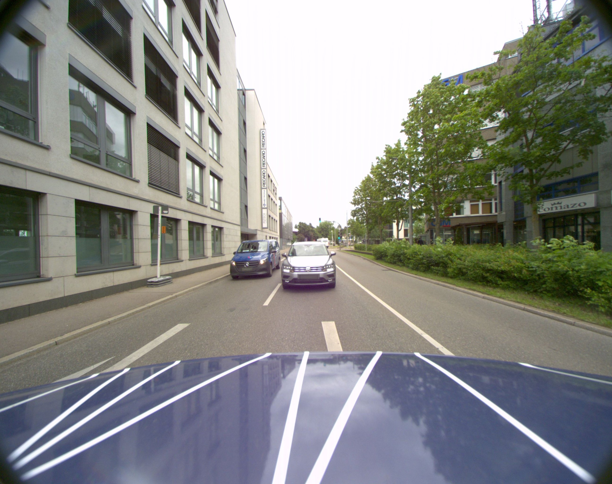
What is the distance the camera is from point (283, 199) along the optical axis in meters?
57.1

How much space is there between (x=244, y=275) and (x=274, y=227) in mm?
30797

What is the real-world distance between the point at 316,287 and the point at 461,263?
18.2 ft

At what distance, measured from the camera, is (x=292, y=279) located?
6.60 m

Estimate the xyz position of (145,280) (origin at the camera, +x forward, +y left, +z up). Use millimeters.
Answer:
(8095, 6094, -1365)

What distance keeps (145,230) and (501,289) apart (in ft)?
39.2

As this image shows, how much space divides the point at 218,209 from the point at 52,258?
36.2 ft

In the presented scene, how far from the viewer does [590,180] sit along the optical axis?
1176 centimetres

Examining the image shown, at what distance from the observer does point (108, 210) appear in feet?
22.0

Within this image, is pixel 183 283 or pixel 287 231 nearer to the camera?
pixel 183 283

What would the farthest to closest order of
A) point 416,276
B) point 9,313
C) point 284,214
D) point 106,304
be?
1. point 284,214
2. point 416,276
3. point 106,304
4. point 9,313

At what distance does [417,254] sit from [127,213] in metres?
12.2

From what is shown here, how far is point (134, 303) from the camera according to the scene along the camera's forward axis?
6291 mm

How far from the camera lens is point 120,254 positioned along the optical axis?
8.00 metres

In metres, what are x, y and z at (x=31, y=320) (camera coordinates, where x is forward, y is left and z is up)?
(4.73, 6.06, -1.67)

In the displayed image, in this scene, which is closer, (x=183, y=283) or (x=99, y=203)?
(x=99, y=203)

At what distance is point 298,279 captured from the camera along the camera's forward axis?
657cm

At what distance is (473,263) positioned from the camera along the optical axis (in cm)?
676

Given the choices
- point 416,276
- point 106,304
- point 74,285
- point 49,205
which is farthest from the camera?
point 416,276

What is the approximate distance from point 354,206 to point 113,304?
39.0 meters

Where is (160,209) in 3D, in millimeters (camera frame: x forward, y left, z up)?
(8080, 5496, 1291)

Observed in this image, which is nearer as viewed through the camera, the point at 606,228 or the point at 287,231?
the point at 606,228

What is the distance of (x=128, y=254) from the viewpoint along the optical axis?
7.62 metres
